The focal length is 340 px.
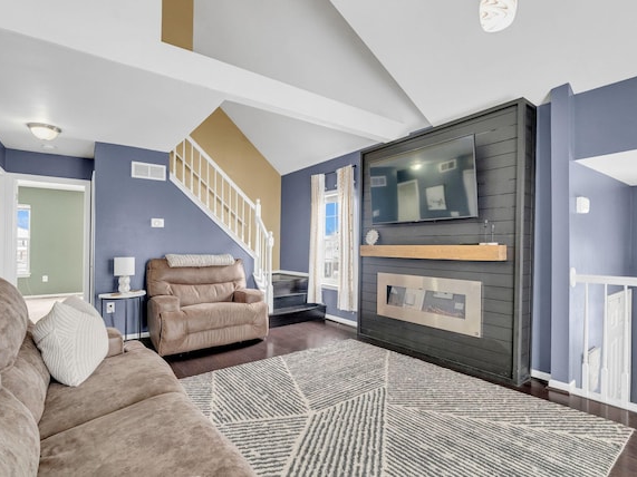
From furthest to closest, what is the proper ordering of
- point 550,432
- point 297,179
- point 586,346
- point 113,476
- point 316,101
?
point 297,179 → point 316,101 → point 586,346 → point 550,432 → point 113,476

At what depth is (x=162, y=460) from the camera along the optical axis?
1101 millimetres

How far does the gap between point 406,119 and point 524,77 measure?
135cm

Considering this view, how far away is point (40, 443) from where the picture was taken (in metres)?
1.20

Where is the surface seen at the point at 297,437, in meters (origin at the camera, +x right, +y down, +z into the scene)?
(-0.13, 1.20, 2.07)

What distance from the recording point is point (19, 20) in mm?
1983

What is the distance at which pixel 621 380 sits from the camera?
9.05ft

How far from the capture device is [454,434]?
215cm

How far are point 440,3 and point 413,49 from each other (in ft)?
1.46

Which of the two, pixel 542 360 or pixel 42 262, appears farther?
pixel 42 262

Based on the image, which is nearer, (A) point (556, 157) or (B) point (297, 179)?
(A) point (556, 157)

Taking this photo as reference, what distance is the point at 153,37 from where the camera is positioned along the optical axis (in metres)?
2.48

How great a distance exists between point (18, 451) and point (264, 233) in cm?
415

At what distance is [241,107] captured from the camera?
5.75 metres

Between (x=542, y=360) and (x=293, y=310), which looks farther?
(x=293, y=310)

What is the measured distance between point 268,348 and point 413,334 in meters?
1.60

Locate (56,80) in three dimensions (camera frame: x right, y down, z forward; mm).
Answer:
(-1995, -1200, 2552)

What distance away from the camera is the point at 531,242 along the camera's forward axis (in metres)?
3.13

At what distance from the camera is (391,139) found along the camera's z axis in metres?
4.21

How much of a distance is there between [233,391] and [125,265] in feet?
6.96

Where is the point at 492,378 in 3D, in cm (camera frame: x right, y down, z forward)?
(152, 123, 307)

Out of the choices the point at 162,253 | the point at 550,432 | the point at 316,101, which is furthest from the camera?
the point at 162,253

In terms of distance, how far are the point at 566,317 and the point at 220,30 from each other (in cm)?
506
